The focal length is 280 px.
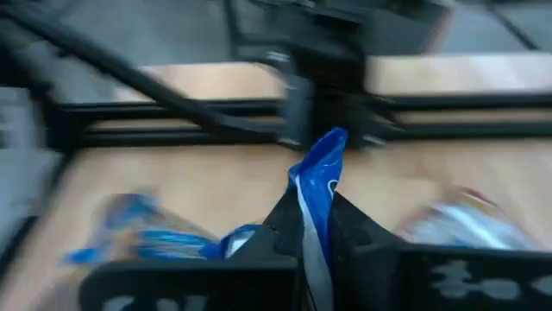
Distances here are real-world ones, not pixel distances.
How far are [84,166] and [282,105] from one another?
289 millimetres

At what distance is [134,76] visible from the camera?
0.296 meters

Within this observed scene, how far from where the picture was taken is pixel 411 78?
0.468 metres

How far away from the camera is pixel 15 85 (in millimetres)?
309

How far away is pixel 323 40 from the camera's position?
0.891ft

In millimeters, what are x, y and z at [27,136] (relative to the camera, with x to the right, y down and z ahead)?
(-294, -24, 328)

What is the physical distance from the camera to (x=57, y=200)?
351 millimetres

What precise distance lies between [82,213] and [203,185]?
0.149 meters

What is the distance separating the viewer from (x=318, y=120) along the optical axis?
0.353 m

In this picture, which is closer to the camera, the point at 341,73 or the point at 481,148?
the point at 341,73

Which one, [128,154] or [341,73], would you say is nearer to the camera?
[341,73]

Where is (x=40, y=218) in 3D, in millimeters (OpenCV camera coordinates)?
(-283, 74, 335)

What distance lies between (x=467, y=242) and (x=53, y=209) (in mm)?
460

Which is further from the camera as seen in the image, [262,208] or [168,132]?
[168,132]

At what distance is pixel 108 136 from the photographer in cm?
39.3

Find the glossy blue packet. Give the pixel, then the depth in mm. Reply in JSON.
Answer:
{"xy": [318, 190], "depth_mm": 93}

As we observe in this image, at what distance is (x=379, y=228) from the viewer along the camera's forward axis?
0.235ft

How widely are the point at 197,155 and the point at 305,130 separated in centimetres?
15.2
